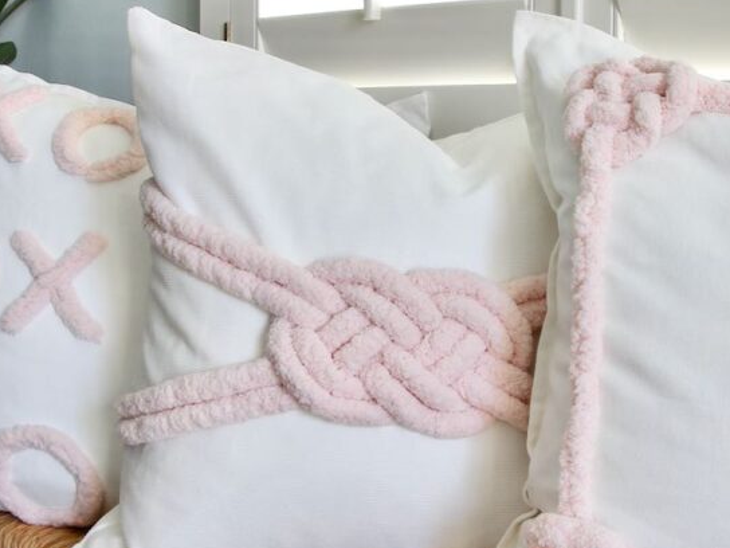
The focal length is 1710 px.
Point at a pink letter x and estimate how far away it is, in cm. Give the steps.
Pixel: (54, 285)
Edges: (58, 317), (83, 233)
Size in pixels = sqrt((83 - 58)^2 + (317 - 233)^2) = 88 px
Actual size: about 8.6 cm
Distance from the camera = focal length * actual size / size in pixels = 1710 * 8.6 / 88 = 167.1 cm
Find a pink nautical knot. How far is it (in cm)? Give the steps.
Pixel: (346, 341)
Edges: (124, 399), (532, 357)
Size in pixels = sqrt((532 - 124)^2 + (399 - 357)^2) = 410 px
Actual size: about 34.8 cm
Distance from the camera = focal length * actual size / size in pixels = 1710 * 34.8 / 410 = 145.1 cm
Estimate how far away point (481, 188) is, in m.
1.48
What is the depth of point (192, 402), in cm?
147.1
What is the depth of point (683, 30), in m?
1.71
